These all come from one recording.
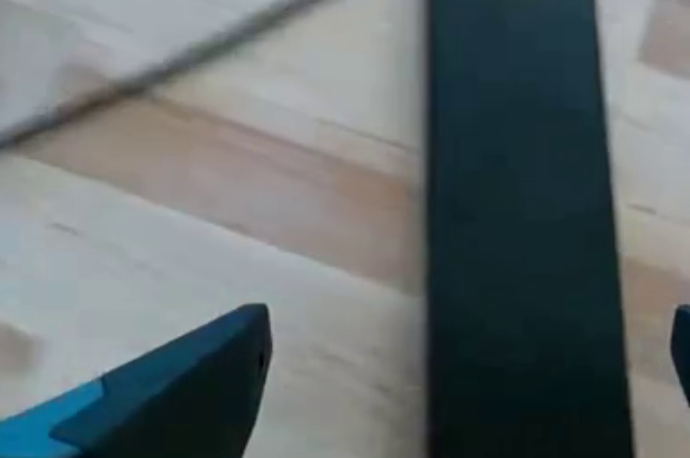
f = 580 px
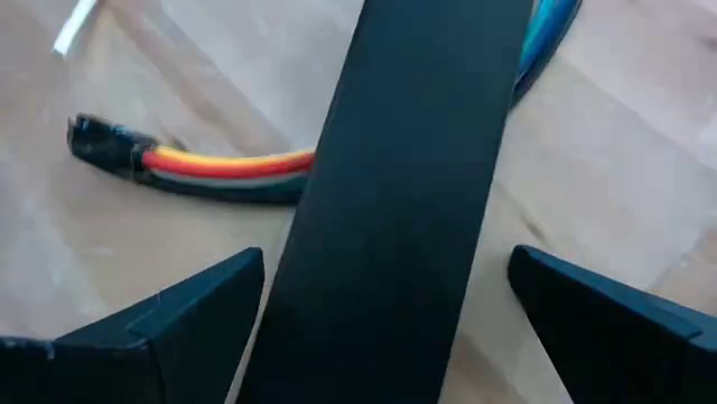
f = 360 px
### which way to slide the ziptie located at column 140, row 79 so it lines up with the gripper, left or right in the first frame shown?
Right.

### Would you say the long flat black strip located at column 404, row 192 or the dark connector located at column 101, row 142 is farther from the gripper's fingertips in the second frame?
The dark connector.

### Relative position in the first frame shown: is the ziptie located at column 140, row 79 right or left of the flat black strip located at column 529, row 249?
Left.

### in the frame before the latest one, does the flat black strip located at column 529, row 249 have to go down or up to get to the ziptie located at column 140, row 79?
Up.

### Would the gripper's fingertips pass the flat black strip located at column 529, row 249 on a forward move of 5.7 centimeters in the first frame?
Yes.

